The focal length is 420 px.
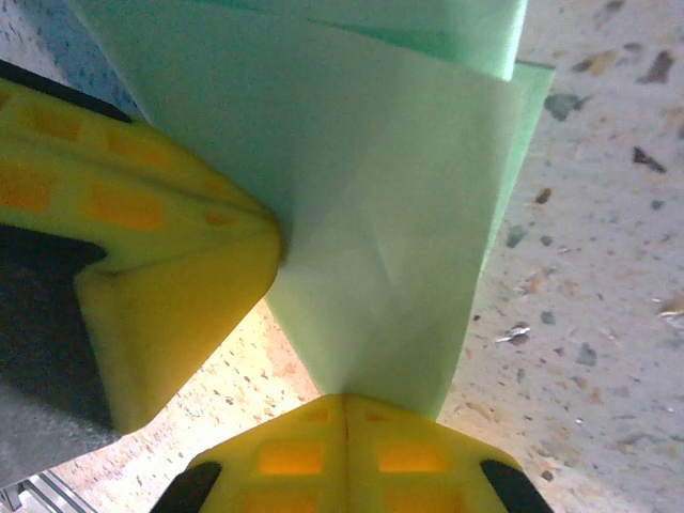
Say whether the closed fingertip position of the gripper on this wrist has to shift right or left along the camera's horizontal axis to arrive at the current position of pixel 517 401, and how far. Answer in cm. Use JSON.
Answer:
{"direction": "right", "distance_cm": 2.8}

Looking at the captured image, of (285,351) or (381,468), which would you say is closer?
(381,468)

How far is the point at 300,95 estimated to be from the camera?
66mm

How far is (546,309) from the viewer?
0.06 metres

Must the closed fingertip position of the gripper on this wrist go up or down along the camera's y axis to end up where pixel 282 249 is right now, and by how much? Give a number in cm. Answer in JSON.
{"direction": "up", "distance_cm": 3.7}

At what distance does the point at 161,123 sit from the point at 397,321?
6.1 cm

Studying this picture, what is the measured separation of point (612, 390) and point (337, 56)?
6.4 centimetres

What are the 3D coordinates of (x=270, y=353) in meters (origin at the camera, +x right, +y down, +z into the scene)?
(-0.017, 0.022, 0.100)

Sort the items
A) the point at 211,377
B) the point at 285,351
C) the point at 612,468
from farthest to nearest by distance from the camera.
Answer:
the point at 211,377
the point at 285,351
the point at 612,468

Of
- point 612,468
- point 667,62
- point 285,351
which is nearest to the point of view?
point 667,62

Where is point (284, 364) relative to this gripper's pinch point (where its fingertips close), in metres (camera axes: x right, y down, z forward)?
(-0.015, -0.010, 0.006)

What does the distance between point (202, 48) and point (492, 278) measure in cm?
6.2

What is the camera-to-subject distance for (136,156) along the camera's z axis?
72 mm

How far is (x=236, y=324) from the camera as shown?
7.7 cm

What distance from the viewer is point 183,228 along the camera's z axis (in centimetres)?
6.1

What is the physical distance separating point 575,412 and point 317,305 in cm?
4.8

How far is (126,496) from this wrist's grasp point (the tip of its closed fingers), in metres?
0.16

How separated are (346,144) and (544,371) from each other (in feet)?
0.16

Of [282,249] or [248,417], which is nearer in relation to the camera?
[282,249]

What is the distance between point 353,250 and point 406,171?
17mm

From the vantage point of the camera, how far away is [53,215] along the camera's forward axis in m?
0.05

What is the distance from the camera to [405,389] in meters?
0.08

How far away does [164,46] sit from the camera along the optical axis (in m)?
0.08

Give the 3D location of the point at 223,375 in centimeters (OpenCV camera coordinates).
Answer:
(-3.2, 3.1, 11.3)

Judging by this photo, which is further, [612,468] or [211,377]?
[211,377]

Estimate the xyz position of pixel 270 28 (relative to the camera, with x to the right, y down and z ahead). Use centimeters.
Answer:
(-1.1, -3.6, 6.5)

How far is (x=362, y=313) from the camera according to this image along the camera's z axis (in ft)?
0.25
